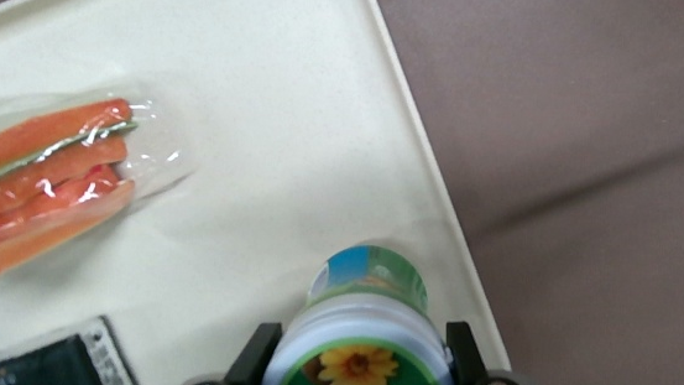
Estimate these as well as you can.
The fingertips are 0.079 metres off the work surface.
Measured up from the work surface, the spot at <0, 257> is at 0.062 metres.
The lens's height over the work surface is 0.225 metres.
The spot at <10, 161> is 0.057 metres above the work surface.
